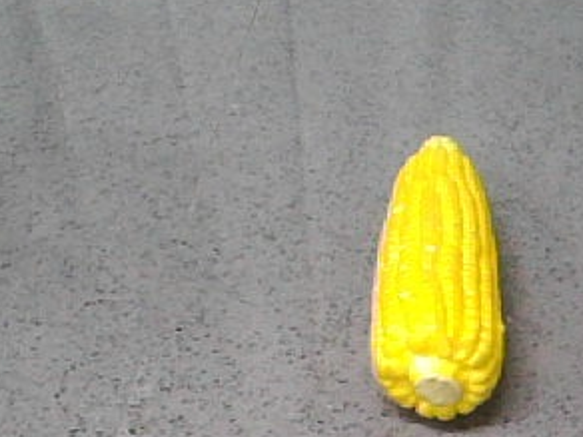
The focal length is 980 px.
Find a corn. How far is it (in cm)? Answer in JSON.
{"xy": [438, 314], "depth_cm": 35.7}
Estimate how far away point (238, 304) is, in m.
0.43
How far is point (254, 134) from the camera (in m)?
0.54
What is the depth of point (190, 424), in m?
0.38
